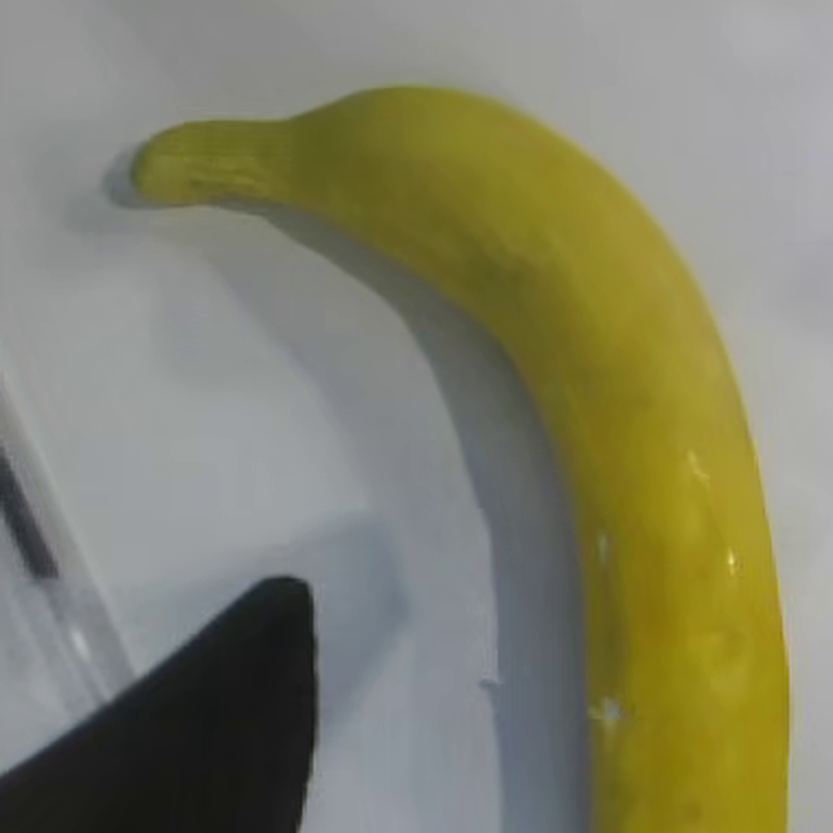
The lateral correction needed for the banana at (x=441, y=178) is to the left.
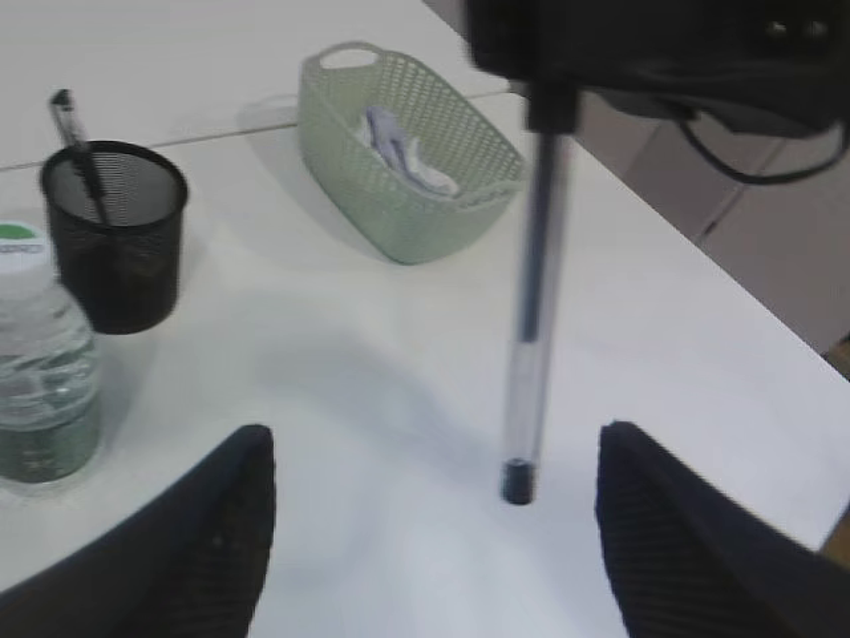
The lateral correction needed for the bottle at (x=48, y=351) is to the left.
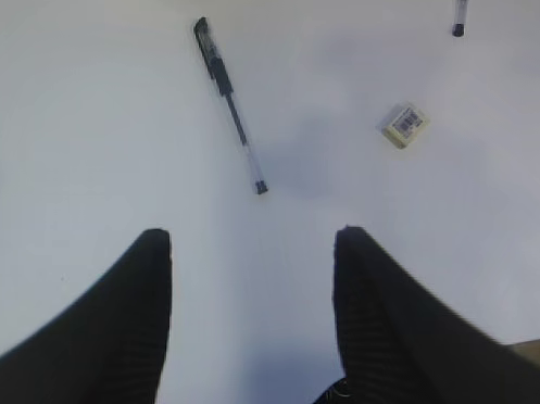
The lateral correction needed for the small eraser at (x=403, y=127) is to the right.
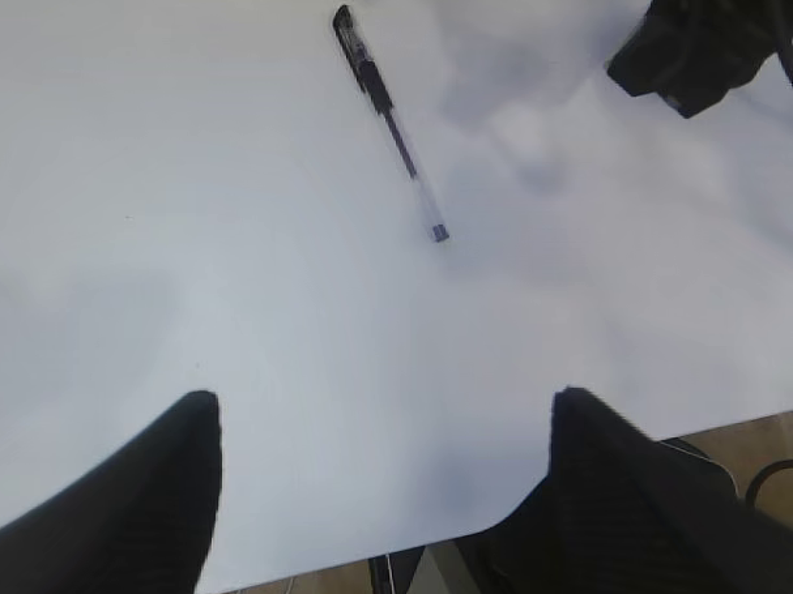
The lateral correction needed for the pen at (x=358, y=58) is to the left.
